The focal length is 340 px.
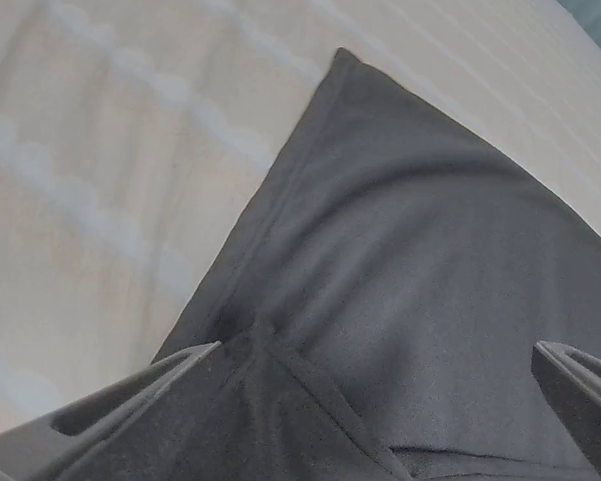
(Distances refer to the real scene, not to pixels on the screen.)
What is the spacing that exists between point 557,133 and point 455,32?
7.23 inches

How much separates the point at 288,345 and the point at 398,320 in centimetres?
6.0

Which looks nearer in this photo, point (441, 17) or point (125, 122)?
point (125, 122)

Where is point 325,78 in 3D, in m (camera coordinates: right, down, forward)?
(0.014, -0.110, 0.213)

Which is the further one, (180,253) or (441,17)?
(441,17)

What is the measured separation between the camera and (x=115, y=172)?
0.498 ft

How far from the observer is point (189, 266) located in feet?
0.501

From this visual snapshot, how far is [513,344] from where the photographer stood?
19.2cm

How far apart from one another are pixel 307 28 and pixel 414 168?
135 mm

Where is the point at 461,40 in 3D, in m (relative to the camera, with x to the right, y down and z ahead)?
(0.176, -0.226, 0.307)

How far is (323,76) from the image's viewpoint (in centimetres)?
21.5

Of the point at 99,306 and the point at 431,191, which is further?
the point at 431,191

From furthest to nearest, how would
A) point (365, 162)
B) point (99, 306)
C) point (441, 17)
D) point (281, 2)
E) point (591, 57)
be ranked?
point (591, 57) > point (441, 17) > point (281, 2) > point (365, 162) > point (99, 306)

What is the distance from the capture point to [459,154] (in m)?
0.229

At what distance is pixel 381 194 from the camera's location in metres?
0.195

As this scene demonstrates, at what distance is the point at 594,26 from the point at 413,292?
1.642 metres

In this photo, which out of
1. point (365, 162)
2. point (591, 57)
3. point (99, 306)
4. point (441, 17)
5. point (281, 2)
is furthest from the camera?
point (591, 57)

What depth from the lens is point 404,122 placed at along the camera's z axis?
8.67 inches

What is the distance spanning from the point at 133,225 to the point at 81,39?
11.9 cm

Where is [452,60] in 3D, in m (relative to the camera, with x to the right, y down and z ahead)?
(0.149, -0.182, 0.284)

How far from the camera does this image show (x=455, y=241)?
203 millimetres

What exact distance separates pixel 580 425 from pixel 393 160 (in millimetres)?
178

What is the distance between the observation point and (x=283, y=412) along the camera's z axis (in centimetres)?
13.5
